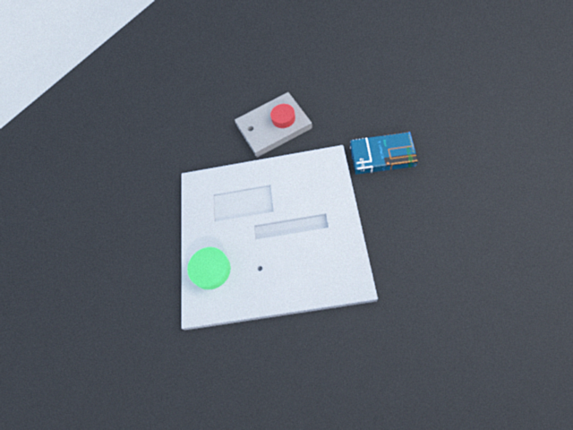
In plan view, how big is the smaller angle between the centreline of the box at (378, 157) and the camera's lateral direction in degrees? 4
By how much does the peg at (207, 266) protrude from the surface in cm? 1.1
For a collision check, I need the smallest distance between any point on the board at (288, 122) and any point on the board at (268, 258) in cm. 1.0
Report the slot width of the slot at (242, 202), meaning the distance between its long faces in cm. 3.1
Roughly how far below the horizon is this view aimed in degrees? 63
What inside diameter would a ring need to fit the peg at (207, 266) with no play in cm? 3.8
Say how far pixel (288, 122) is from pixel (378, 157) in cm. 10.2
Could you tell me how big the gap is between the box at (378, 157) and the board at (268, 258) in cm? 0.7
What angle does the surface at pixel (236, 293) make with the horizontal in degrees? 0
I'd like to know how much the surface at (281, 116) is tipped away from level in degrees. 0
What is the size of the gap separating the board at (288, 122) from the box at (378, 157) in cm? 4.8
